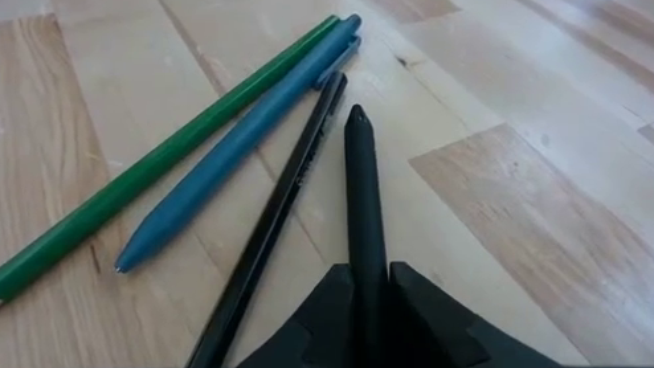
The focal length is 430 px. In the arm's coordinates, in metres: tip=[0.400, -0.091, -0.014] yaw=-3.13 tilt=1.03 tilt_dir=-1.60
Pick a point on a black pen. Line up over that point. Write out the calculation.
Black pen: pixel (360, 237)
Going straight down, the gripper lands at: (368, 284)
Gap right in the image ≈ -0.003 m
Gap up in the image ≈ 0.009 m
Image right, in the arm's axes = (cos(yaw), sin(yaw)) = (cos(-3.13), sin(-3.13)) = (-1.000, -0.012)
Image up, in the arm's axes = (-sin(yaw), cos(yaw)) = (0.012, -1.000)
Move = gap right × image right + gap up × image up = -0.003 × (-1.000, -0.012) + 0.009 × (0.012, -1.000) = (0.003, -0.009) m
Goal = tip + move = (0.400, -0.091) + (0.003, -0.009) = (0.403, -0.100) m
Length of the move = √(0.003² + (-0.009)²) = 0.009 m
Lined up before the move (within 0.02 m)? 0.009 < 0.02, so yes
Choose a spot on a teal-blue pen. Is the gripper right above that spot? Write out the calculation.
Teal-blue pen: pixel (233, 166)
Going straight down, the gripper lands at: (368, 284)
Gap right in the image ≈ -0.039 m
Gap up in the image ≈ 0.035 m
Image right, in the arm's axes = (cos(yaw), sin(yaw)) = (cos(-3.13), sin(-3.13)) = (-1.000, -0.012)
Image up, in the arm's axes = (-sin(yaw), cos(yaw)) = (0.012, -1.000)
Move = gap right × image right + gap up × image up = -0.039 × (-1.000, -0.012) + 0.035 × (0.012, -1.000) = (0.039, -0.035) m
Goal = tip + move = (0.400, -0.091) + (0.039, -0.035) = (0.439, -0.126) m
Length of the move = √(0.039² + (-0.035)²) = 0.052 m
Lined up (within 0.02 m)? 0.052 ≥ 0.02, so no
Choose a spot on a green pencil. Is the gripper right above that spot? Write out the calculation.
Green pencil: pixel (143, 168)
Going straight down, the gripper lands at: (368, 284)
Gap right in the image ≈ -0.062 m
Gap up in the image ≈ 0.030 m
Image right, in the arm's axes = (cos(yaw), sin(yaw)) = (cos(-3.13), sin(-3.13)) = (-1.000, -0.012)
Image up, in the arm's axes = (-sin(yaw), cos(yaw)) = (0.012, -1.000)
Move = gap right × image right + gap up × image up = -0.062 × (-1.000, -0.012) + 0.030 × (0.012, -1.000) = (0.062, -0.029) m
Goal = tip + move = (0.400, -0.091) + (0.062, -0.029) = (0.462, -0.120) m
Length of the move = √(0.062² + (-0.029)²) = 0.068 m
Lined up (within 0.02 m)? 0.068 ≥ 0.02, so no
